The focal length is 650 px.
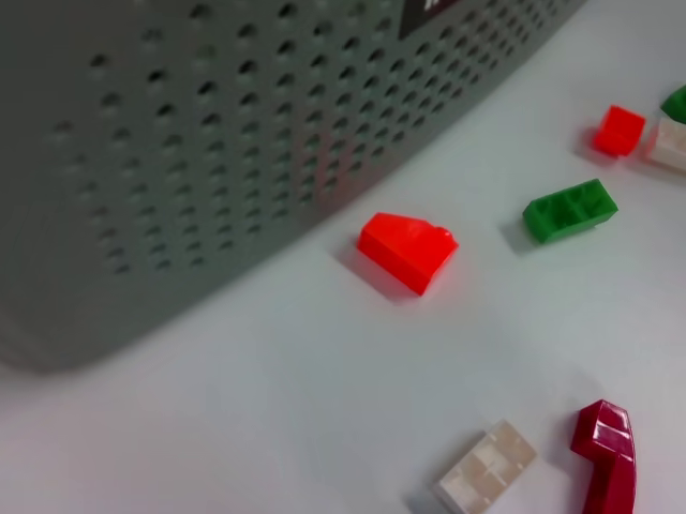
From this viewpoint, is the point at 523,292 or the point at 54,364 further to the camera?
the point at 523,292

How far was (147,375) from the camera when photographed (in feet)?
0.729

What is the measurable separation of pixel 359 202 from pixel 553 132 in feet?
0.310

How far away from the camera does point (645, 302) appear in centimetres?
25.3

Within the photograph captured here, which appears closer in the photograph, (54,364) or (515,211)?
(54,364)

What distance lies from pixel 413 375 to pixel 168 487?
8.9cm

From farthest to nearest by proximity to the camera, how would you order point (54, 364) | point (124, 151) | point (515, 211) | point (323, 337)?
point (515, 211), point (323, 337), point (54, 364), point (124, 151)

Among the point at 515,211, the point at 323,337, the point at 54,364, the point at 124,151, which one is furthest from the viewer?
the point at 515,211

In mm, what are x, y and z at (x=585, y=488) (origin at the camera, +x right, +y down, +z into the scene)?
(83, 76, 220)

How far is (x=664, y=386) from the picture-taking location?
0.239 m

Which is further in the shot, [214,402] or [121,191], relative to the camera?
[214,402]

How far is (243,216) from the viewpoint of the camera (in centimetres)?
19.4

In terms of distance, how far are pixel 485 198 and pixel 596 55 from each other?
0.102 metres

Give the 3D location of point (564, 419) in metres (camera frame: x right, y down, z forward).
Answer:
(0.080, 0.055, 0.230)

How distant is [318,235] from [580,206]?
10.5 centimetres

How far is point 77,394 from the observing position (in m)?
0.217

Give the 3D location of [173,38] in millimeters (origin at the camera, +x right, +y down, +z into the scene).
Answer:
(-30, -41, 120)

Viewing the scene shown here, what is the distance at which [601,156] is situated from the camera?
28.2cm

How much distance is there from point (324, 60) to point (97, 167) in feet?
0.197

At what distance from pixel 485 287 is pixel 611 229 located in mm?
62

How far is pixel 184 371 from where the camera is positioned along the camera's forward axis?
0.224 metres

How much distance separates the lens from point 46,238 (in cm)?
14.1

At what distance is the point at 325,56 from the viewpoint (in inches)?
6.20
